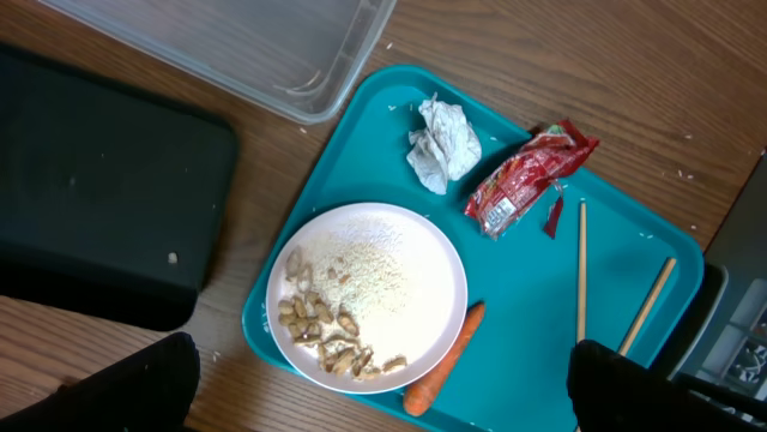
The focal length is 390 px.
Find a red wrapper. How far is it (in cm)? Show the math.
Position in the image: (549, 157)
Endpoints: (500, 234), (572, 126)
Size in the image = sqrt((572 - 500)**2 + (234 - 126)**2) = 130 px
Physical size ~ 11.5 cm
Depth = focal length * physical size / size in the image = 390 * 11.5 / 130 = 34.5 cm
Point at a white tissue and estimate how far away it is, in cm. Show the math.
Position in the image: (446, 154)
Endpoints: (412, 167), (466, 118)
Size in the image = sqrt((466 - 412)**2 + (167 - 118)**2) = 73 px
Physical size ~ 6.0 cm
Depth = focal length * physical size / size in the image = 390 * 6.0 / 73 = 32.1 cm
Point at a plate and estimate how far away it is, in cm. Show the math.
Position in the image: (368, 222)
Endpoints: (266, 298), (466, 298)
Size in the image = 466 - 266 = 200 px
Physical size ~ 18.6 cm
Depth = focal length * physical size / size in the image = 390 * 18.6 / 200 = 36.3 cm
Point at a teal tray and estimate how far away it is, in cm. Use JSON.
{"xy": [505, 391], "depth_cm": 41.7}
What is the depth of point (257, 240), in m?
0.36
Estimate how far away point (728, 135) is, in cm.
40.4
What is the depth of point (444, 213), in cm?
37.3
